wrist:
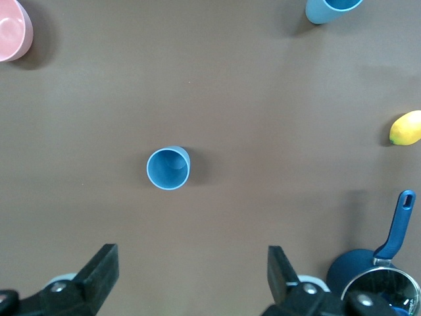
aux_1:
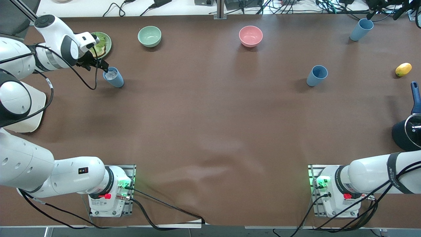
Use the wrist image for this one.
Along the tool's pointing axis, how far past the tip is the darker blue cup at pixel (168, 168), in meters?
0.400 metres

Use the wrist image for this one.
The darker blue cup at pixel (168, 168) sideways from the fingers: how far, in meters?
0.081 metres left

